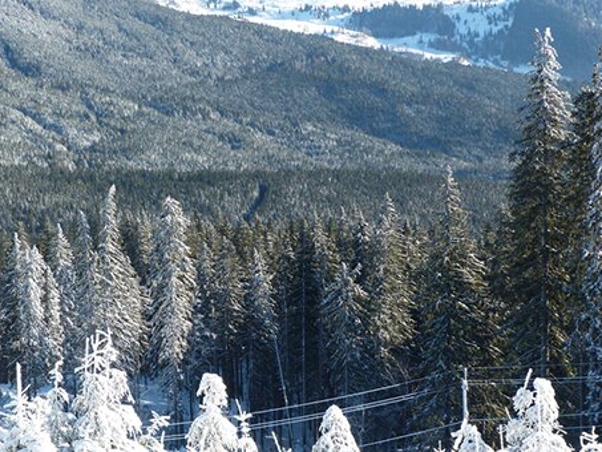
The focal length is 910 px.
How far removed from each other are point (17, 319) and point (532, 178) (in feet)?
129

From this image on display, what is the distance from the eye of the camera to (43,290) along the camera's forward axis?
5955cm

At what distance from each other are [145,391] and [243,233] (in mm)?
14874

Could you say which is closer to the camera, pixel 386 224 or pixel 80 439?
pixel 80 439

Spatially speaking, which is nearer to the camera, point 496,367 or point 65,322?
point 496,367

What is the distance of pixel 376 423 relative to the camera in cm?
5050

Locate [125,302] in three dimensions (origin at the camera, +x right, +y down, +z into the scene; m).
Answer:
(-10.51, 4.59, 53.92)

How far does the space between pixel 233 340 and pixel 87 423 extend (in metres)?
47.0

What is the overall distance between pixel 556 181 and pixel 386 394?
21.6m

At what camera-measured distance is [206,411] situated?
12.8 metres

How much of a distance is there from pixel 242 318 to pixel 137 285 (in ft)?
31.1

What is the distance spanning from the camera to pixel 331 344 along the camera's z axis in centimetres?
4918

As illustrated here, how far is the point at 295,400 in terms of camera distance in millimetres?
59805

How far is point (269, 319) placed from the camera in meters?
53.8

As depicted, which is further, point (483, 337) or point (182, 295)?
point (182, 295)

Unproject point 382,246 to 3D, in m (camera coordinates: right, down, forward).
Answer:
(4.35, 1.11, 49.48)

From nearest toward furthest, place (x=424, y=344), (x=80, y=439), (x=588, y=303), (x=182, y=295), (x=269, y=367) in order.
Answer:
(x=80, y=439) → (x=588, y=303) → (x=424, y=344) → (x=182, y=295) → (x=269, y=367)

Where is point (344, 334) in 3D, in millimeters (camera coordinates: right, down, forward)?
(2171, 5402, 45645)

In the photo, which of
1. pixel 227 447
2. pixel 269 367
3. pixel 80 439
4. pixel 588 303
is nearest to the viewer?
pixel 80 439

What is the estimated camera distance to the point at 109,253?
5070cm

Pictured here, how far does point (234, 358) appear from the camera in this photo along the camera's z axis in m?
59.7

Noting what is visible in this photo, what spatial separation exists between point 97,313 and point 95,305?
23.3 inches

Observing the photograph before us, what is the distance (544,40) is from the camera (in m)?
29.9
